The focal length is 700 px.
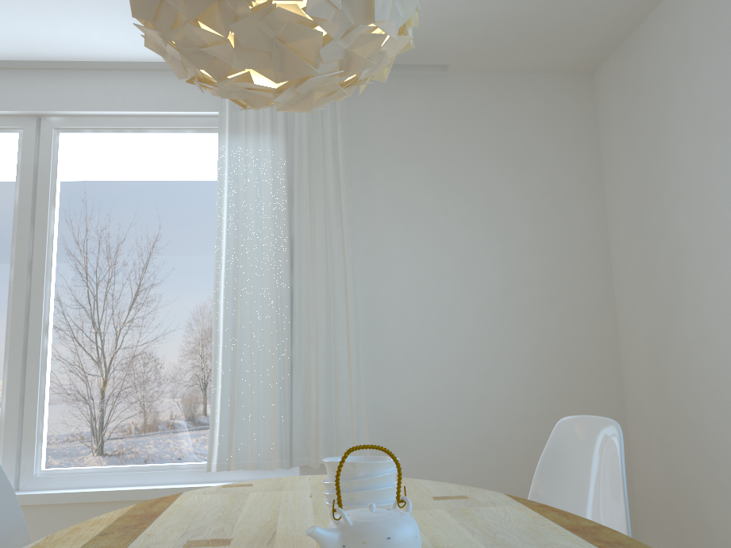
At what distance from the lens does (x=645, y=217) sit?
343 centimetres

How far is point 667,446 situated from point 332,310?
5.60 feet

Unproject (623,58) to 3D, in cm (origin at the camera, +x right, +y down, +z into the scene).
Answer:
(134, -112, 360)

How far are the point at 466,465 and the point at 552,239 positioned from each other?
1.28m

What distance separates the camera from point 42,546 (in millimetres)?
1436

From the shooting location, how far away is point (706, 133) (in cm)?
289

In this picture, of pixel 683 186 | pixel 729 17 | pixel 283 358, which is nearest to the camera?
pixel 729 17

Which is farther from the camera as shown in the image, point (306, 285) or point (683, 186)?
point (306, 285)

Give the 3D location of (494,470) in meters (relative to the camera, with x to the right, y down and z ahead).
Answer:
(0.65, 0.99, 3.60)

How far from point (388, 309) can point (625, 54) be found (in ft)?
5.91

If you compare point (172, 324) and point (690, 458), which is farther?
point (172, 324)

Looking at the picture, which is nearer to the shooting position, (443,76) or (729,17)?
(729,17)

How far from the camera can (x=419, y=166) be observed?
380 cm

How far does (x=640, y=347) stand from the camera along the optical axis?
3.53 metres

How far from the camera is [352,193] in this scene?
3684mm

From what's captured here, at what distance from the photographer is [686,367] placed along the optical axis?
10.2ft

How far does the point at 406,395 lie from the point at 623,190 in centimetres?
155

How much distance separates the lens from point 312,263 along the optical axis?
3.60m

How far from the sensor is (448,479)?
358cm

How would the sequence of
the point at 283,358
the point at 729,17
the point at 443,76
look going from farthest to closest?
1. the point at 443,76
2. the point at 283,358
3. the point at 729,17

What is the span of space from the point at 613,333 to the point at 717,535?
1.13m

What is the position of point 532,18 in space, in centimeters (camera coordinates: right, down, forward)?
(80, -123, 332)

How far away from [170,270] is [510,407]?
1911mm
